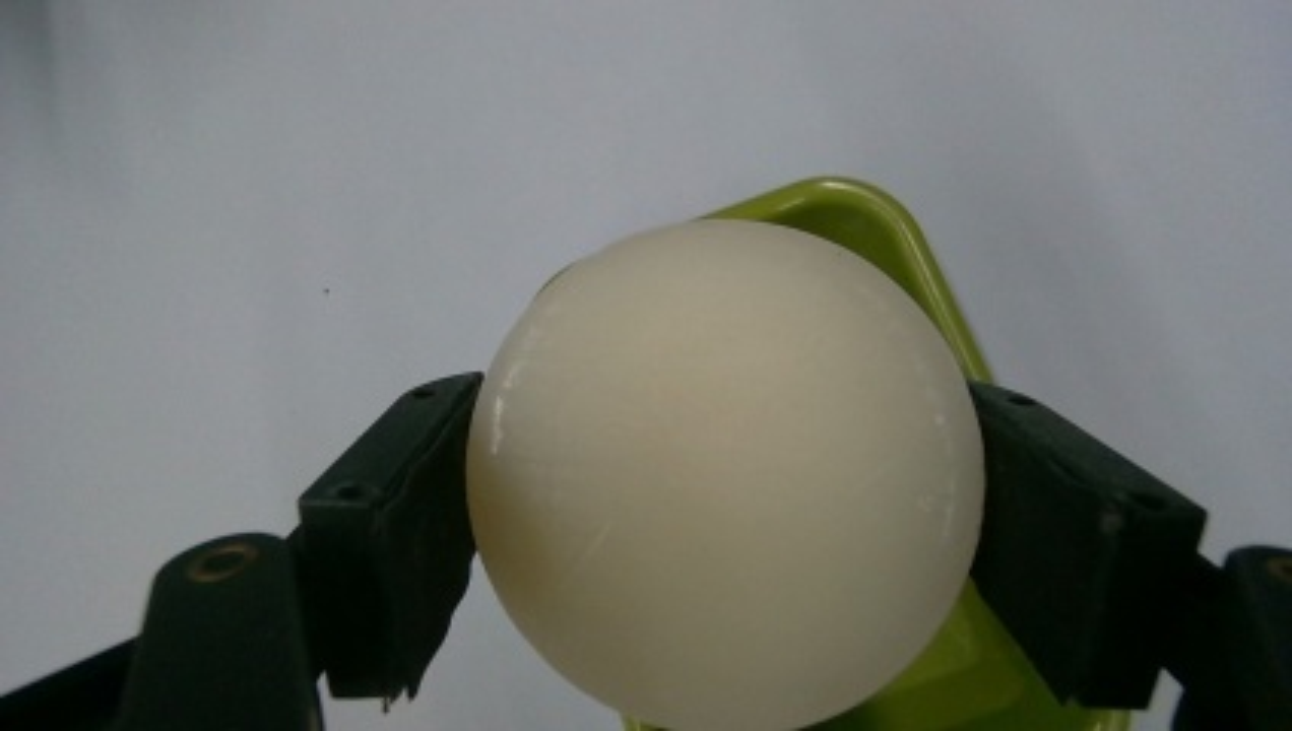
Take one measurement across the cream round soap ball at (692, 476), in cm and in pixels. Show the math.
Actual size ≈ 6.1 cm
Edge pixels: (470, 476), (982, 476)
Size in pixels = 982 - 470 = 512 px
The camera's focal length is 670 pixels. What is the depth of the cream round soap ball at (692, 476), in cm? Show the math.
Depth = focal length · actual size / size in pixels = 670 · 6.1 / 512 = 8.0 cm
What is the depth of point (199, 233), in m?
0.211
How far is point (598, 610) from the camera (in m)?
0.075
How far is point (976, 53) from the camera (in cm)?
19.2
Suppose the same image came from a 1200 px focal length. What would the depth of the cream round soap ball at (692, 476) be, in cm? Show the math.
Depth = focal length · actual size / size in pixels = 1200 · 6.1 / 512 = 14.3 cm
